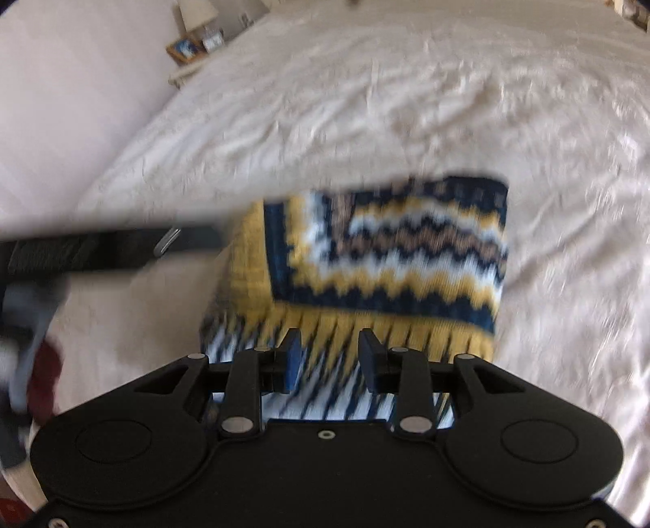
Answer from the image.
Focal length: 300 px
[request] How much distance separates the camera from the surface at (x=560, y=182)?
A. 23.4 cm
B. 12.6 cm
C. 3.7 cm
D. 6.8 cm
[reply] A. 23.4 cm
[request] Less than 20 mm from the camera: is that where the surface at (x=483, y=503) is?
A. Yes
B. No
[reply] B. No
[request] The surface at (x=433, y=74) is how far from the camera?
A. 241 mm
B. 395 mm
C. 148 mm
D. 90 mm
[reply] B. 395 mm
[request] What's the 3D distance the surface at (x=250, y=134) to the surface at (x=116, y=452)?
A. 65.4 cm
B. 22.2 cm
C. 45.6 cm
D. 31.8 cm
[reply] C. 45.6 cm
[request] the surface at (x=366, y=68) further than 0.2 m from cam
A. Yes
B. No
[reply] A. Yes
